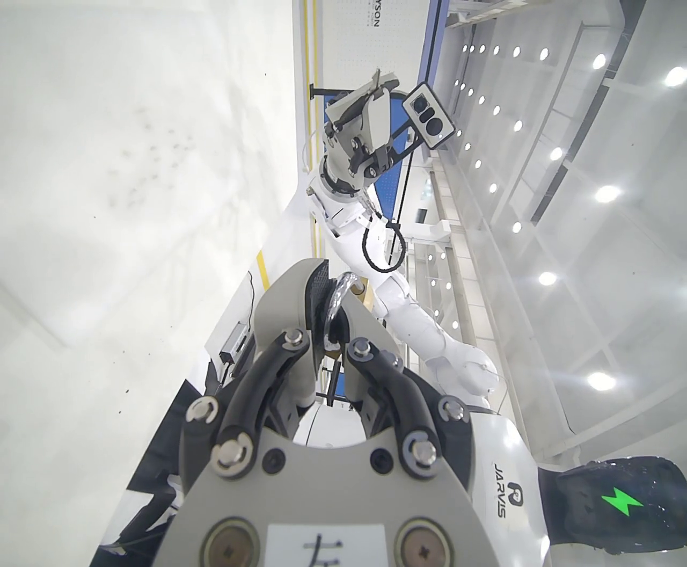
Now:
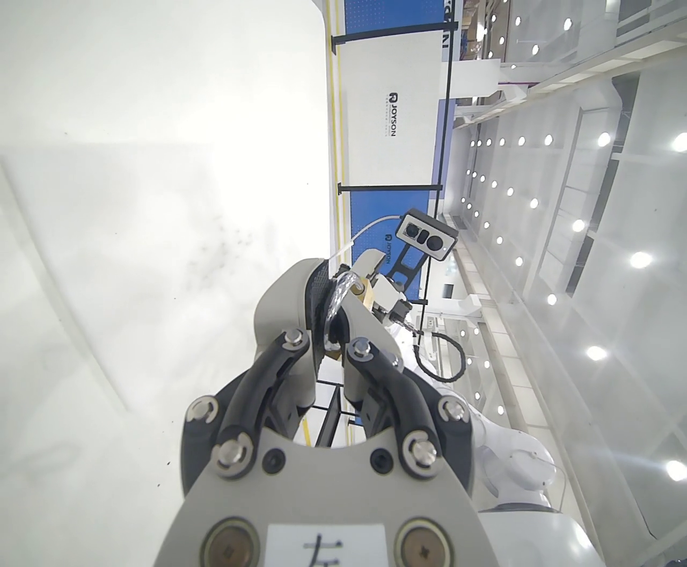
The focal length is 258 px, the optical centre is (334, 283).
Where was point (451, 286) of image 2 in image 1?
[424, 211]
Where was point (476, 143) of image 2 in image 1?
[469, 48]
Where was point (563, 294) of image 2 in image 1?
[528, 223]
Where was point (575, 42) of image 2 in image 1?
out of view
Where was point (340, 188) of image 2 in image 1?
[312, 90]
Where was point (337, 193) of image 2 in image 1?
[309, 97]
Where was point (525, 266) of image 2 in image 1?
[498, 192]
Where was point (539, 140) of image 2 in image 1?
[534, 54]
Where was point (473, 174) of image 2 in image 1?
[461, 85]
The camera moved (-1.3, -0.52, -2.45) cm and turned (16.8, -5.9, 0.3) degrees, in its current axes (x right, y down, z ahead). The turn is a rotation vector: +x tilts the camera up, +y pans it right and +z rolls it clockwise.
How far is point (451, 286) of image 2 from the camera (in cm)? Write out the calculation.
Match in image 1: (424, 211)
Lens distortion: small
With the camera's turn undone = (424, 211) rotated by (-16.8, 5.9, -0.3) degrees = (451, 287)
Parallax in y = 287 - 286 = 1 px, too small to triangulate
Estimated depth ≈ 802.6 cm
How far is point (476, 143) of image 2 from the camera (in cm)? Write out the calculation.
Match in image 1: (469, 48)
Lens distortion: too large to triangulate
Estimated depth ≈ 913.5 cm
